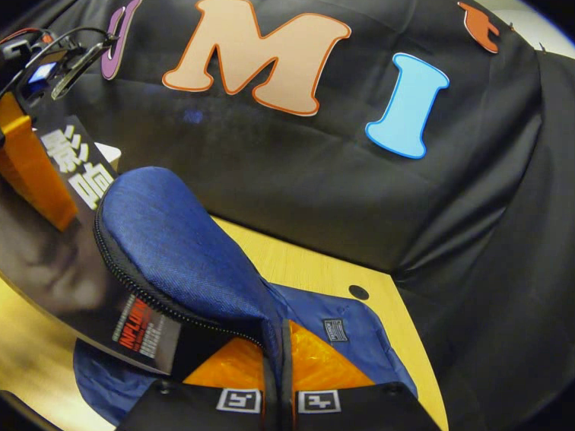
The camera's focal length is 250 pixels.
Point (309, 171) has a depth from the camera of 56.7cm.
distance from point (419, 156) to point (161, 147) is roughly 65.9cm
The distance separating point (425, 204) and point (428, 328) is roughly 58.2cm.
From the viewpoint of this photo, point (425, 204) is 59.0cm away.
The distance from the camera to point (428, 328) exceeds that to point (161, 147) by 19.3cm.
